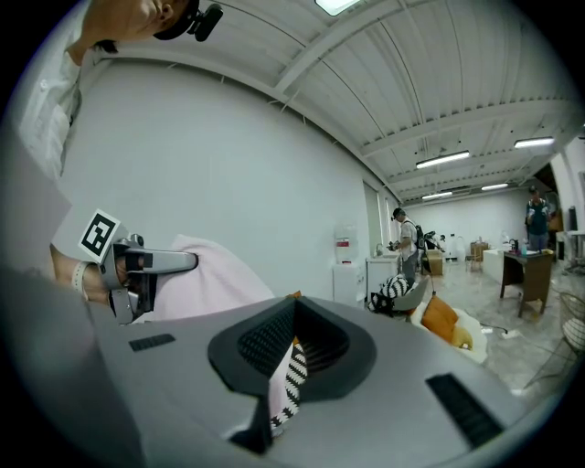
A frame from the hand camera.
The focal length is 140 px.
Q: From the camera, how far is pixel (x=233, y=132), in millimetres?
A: 1001
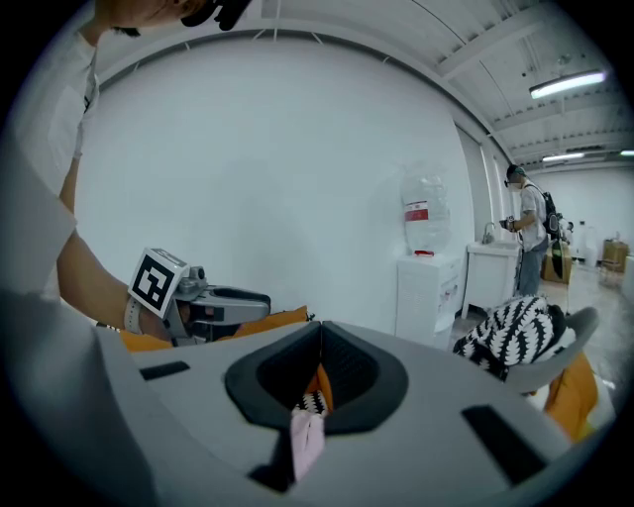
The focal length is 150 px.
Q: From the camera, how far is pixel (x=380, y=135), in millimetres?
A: 810
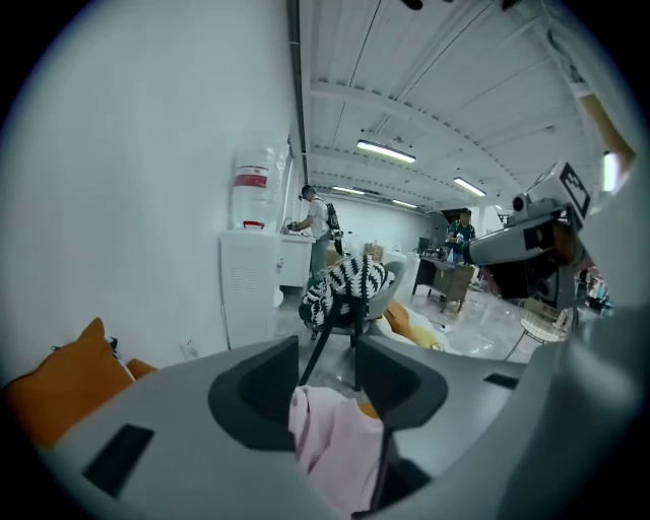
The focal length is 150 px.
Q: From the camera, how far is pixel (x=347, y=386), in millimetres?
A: 831
